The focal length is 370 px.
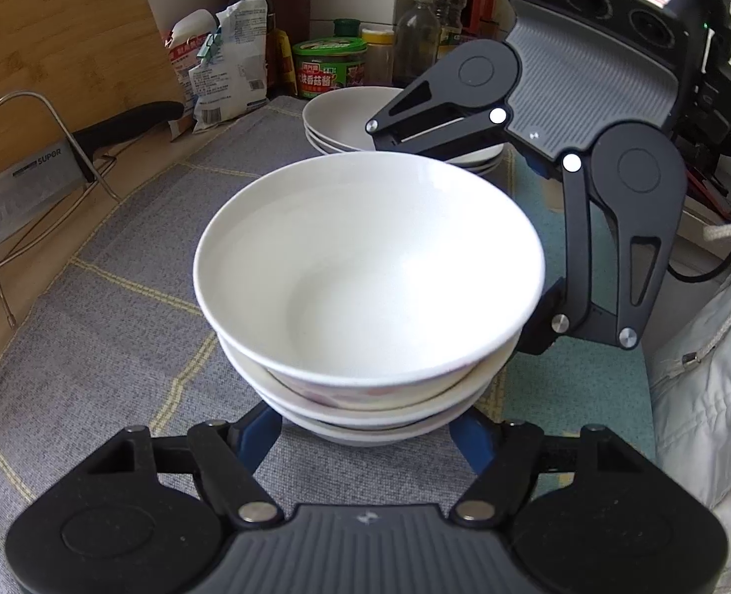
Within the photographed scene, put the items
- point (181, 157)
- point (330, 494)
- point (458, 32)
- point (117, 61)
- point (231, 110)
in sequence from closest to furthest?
1. point (330, 494)
2. point (117, 61)
3. point (181, 157)
4. point (231, 110)
5. point (458, 32)

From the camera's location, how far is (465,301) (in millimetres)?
134

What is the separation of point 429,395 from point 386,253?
8.1cm

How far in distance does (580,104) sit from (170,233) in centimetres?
27.3

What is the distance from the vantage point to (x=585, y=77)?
0.372ft

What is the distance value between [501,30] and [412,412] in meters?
1.017

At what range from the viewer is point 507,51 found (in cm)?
13.2

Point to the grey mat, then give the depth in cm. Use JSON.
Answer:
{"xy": [98, 330], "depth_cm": 18.9}

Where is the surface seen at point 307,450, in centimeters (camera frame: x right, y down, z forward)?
(-2.6, 6.9, 15.6)

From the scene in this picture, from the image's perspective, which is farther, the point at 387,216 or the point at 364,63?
the point at 364,63

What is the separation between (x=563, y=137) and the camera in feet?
0.399

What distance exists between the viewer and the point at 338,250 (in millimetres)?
155

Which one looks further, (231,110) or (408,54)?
(408,54)

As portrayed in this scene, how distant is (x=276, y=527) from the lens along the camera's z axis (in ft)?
0.175

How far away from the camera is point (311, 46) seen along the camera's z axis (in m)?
0.416

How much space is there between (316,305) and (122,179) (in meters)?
0.311

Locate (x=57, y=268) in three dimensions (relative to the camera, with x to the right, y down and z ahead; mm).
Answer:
(-247, -26, 221)

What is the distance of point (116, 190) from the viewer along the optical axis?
0.965 feet
